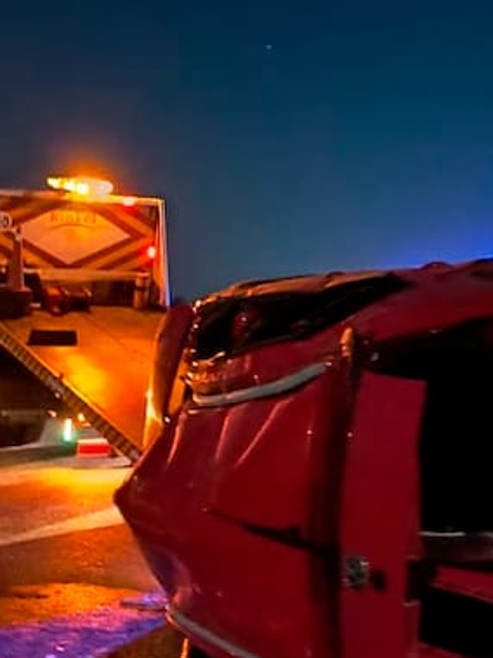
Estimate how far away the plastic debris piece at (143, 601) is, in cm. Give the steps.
Endpoints: (120, 600), (166, 603)
True size ≈ 25.3 cm
Size in pixels = sqrt((166 - 120)^2 + (603 - 600)^2) = 46 px
Focal length ≈ 1310 px
Distance = focal length * true size / size in pixels = 1310 * 25.3 / 46 = 720.5 cm
